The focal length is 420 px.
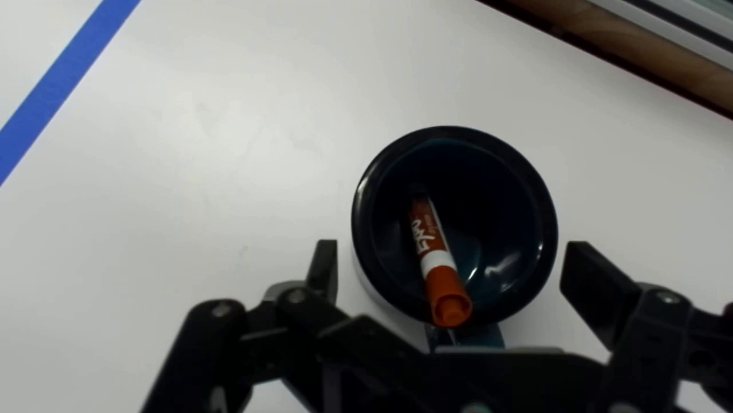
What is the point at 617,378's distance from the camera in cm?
7.7

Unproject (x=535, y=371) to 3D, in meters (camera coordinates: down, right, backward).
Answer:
(0.035, 0.035, -0.090)

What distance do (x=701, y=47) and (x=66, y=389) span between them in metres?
0.507

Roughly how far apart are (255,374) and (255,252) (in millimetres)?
184

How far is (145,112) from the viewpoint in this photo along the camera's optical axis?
30.4 cm

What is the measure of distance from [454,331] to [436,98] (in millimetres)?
189

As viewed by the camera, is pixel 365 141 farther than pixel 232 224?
Yes

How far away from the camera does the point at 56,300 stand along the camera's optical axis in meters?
0.272

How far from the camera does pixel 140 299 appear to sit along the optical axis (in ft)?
0.907

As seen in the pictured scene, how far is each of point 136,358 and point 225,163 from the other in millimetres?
140

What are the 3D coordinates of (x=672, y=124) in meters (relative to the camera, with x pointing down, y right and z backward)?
(-0.068, 0.247, -0.343)

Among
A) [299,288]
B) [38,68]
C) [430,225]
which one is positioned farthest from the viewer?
[38,68]

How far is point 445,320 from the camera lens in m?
0.183

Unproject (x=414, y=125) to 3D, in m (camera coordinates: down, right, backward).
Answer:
(-0.063, 0.035, -0.322)

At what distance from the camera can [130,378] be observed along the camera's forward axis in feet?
0.873

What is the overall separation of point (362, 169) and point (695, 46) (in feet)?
0.906

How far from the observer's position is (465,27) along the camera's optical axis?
1.134ft

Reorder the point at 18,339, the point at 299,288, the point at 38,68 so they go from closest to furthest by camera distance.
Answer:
the point at 299,288 → the point at 18,339 → the point at 38,68

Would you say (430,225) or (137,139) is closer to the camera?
(430,225)

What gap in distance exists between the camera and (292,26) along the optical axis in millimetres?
331

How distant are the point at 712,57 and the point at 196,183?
0.403m

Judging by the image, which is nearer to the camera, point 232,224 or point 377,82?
point 232,224

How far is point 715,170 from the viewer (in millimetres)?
337
